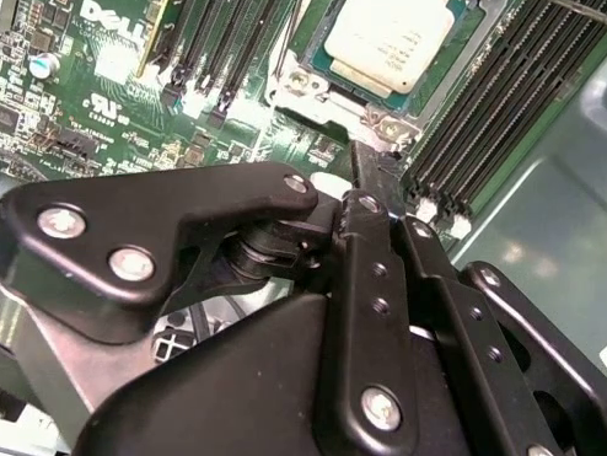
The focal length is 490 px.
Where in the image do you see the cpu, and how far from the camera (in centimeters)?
(391,25), 18.8 centimeters

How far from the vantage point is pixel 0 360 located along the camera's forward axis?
0.252 feet

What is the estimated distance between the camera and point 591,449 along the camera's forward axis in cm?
8.8

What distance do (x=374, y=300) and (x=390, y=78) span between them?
0.459 feet

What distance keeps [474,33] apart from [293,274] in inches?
5.65

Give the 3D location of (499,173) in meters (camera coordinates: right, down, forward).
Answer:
(0.096, -0.026, 0.231)

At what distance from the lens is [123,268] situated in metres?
0.07

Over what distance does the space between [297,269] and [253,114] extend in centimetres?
12.2

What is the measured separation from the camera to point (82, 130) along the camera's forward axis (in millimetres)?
223

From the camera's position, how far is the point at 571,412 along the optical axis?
3.79 inches

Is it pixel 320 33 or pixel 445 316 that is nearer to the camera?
pixel 445 316

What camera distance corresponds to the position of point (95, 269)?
0.218ft

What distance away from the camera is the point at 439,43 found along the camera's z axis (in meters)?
0.19

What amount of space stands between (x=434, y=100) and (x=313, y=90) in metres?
0.05

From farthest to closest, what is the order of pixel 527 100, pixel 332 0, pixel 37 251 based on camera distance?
pixel 527 100 → pixel 332 0 → pixel 37 251

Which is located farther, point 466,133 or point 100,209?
point 466,133

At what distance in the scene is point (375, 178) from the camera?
5.75 inches

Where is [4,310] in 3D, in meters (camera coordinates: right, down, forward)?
(-0.042, 0.011, 0.071)
